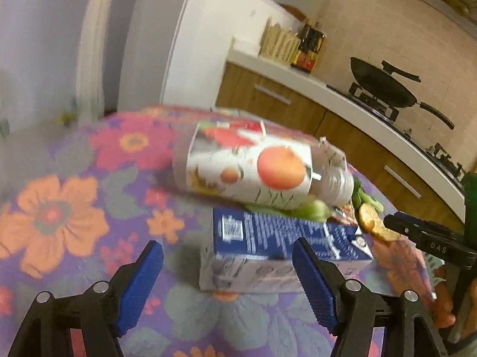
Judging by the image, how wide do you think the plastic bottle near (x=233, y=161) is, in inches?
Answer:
That'd be about 2.6in.
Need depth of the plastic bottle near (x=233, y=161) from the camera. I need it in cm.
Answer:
About 18.4cm from the camera.
